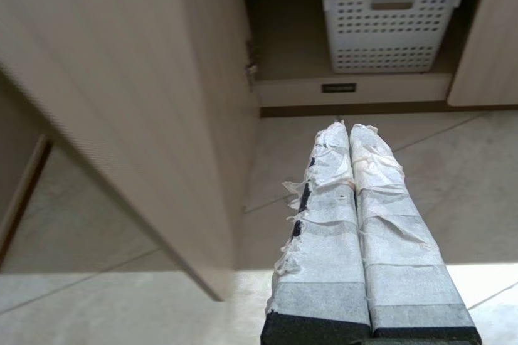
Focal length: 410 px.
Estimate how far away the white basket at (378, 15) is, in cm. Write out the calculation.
Physical size: about 24.5 cm
Edges: (327, 24), (460, 2)
Apparent size = sqrt((460 - 327)^2 + (24 - 2)^2) = 135 px
Depth = focal length * physical size / apparent size = 410 * 24.5 / 135 = 74.4 cm
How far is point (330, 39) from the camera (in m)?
0.818
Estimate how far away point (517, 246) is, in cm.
74.9
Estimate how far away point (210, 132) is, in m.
0.567
